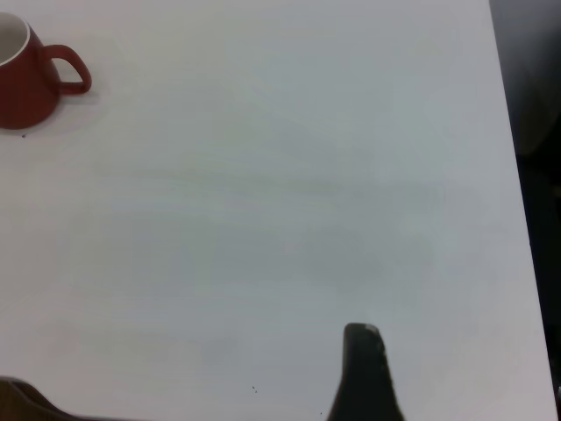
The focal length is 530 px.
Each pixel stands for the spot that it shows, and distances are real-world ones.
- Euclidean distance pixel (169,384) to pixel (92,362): 6.9 cm
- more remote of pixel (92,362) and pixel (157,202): pixel (157,202)
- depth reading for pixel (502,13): 81.1 cm
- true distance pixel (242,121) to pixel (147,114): 10.3 cm
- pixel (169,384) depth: 45.1 cm
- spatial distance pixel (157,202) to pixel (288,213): 13.1 cm
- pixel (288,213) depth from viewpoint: 52.8 cm
